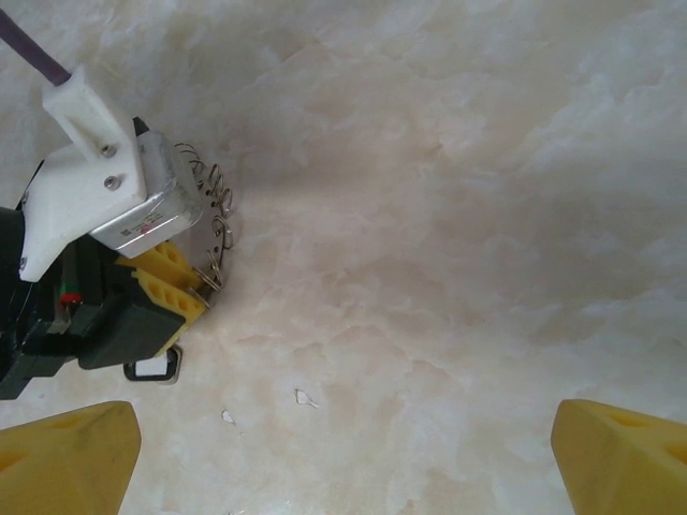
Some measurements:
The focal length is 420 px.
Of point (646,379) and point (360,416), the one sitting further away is point (360,416).
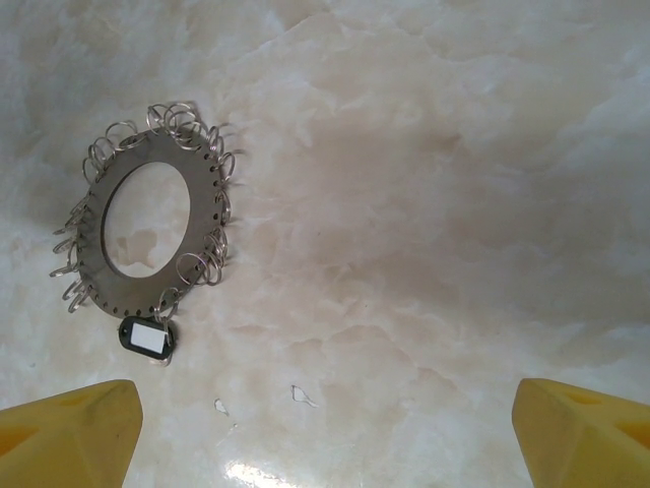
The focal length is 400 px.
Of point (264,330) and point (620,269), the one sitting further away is point (264,330).
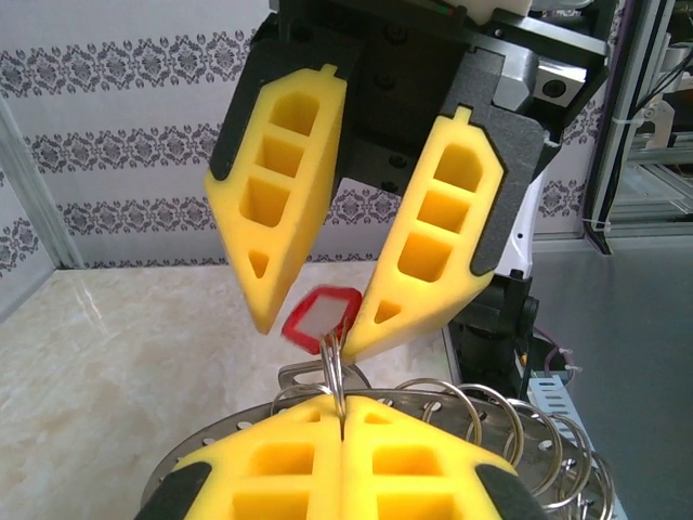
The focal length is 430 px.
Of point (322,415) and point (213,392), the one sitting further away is point (213,392).
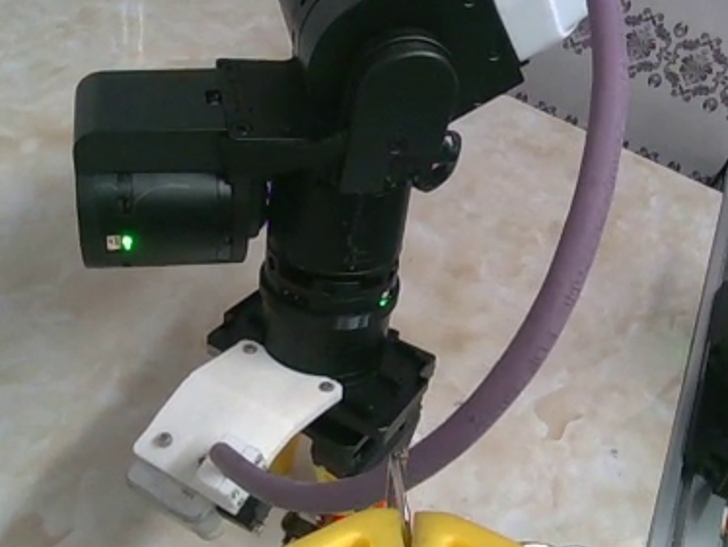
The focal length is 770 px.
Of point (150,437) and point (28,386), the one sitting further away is point (28,386).
